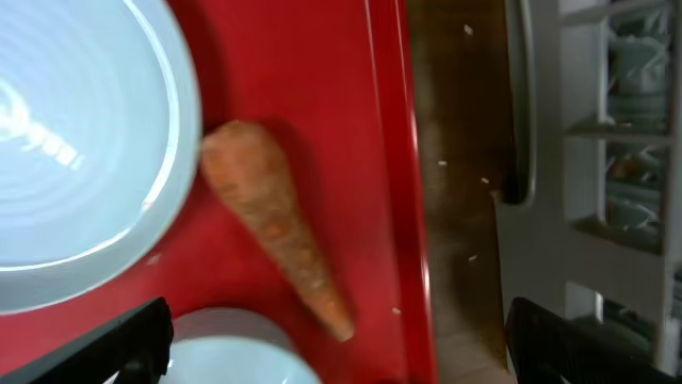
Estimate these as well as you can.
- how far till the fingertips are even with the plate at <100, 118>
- 8.9 centimeters from the fingertips.
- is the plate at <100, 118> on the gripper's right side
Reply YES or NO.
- NO
